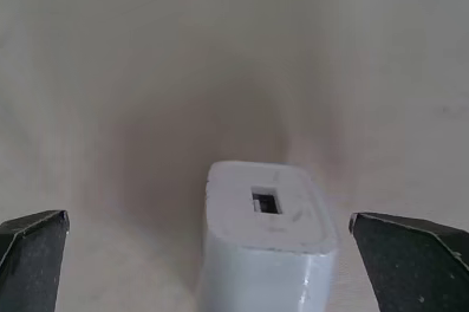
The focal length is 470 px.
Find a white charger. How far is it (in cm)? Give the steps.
Pixel: (262, 287)
Opposite edges: (196, 297), (324, 310)
Size in the image = sqrt((324 - 196)^2 + (310 - 297)^2) = 129 px
True size: about 2.3 cm
Distance from the camera = focal length * true size / size in the image = 470 * 2.3 / 129 = 8.4 cm
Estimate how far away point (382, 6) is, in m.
0.097
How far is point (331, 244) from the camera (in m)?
0.076
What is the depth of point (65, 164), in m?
0.114
